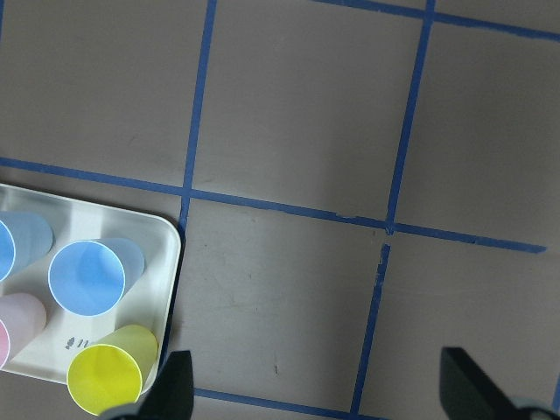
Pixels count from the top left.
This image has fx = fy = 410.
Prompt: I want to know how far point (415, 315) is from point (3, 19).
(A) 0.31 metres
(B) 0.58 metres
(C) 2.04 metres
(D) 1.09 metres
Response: B

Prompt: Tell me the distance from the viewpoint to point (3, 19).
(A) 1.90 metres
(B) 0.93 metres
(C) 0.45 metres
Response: C

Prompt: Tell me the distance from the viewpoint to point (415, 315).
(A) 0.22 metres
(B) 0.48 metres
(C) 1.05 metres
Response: B

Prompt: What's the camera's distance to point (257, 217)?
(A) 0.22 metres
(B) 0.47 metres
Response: B

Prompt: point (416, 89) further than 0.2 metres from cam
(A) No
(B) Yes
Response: B

